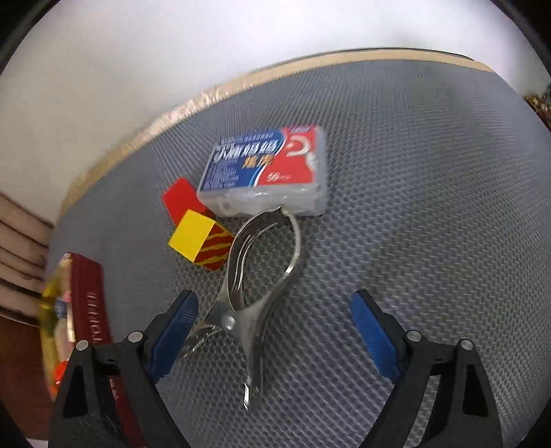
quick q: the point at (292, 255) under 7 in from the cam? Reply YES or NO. YES
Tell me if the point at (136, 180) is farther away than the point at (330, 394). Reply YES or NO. YES
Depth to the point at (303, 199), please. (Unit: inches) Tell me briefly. The point at (303, 199) sits about 5.2 in away.
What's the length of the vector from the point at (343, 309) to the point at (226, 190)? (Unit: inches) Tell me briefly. Somewhere around 4.3 in.
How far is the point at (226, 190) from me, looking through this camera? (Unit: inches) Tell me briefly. Looks like 5.5 in.
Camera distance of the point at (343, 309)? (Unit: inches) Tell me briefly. The point at (343, 309) sits about 4.9 in away.
